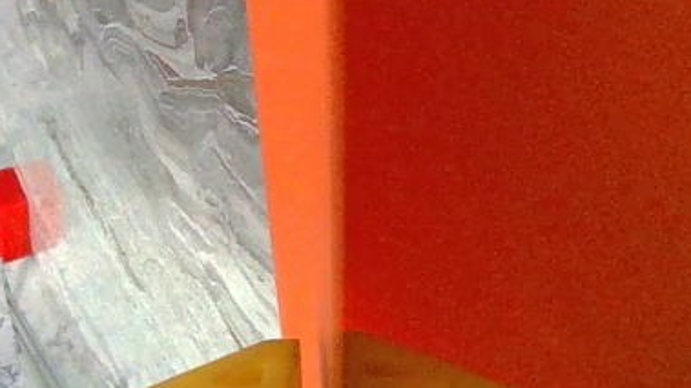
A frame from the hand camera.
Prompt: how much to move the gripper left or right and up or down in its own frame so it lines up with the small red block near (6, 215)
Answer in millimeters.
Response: Left by 194 millimetres, down by 191 millimetres.

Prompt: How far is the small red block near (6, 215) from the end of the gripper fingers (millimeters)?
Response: Approximately 415 millimetres.

